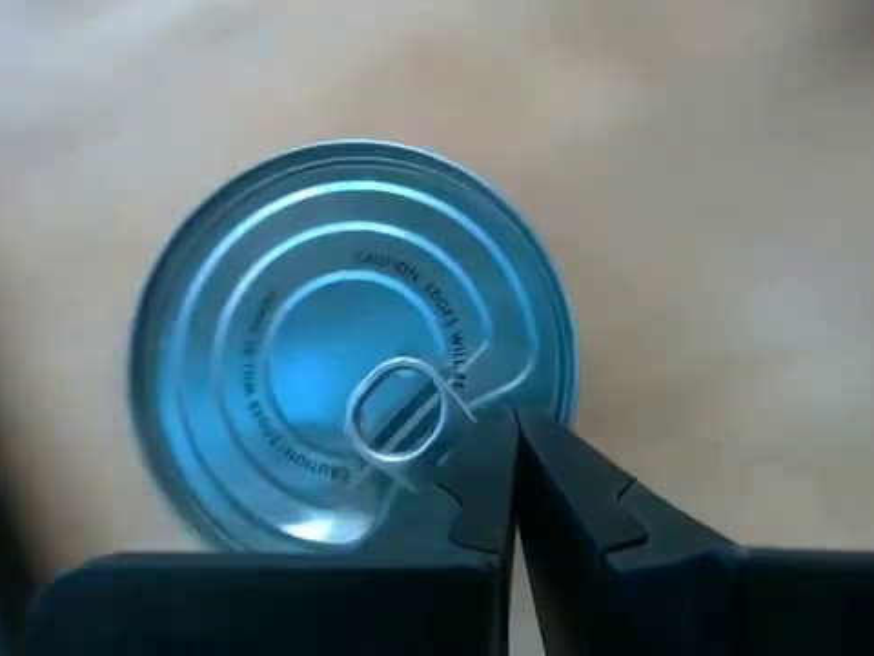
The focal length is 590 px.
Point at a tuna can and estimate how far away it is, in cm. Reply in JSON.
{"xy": [355, 261], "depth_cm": 11.6}
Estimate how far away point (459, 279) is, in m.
0.115
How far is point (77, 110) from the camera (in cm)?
14.2
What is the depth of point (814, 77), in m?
0.127
